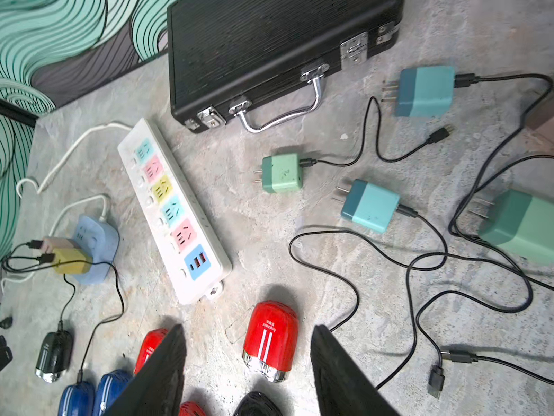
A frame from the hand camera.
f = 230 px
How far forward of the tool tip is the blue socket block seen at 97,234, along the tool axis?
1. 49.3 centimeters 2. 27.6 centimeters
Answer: 2
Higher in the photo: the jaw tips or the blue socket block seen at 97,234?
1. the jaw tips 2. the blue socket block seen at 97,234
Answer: 2
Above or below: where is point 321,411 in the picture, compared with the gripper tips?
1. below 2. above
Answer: 1
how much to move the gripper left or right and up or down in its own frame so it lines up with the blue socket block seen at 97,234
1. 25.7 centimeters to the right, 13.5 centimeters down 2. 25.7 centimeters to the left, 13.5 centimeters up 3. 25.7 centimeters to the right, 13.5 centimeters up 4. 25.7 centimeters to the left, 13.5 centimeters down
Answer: 4
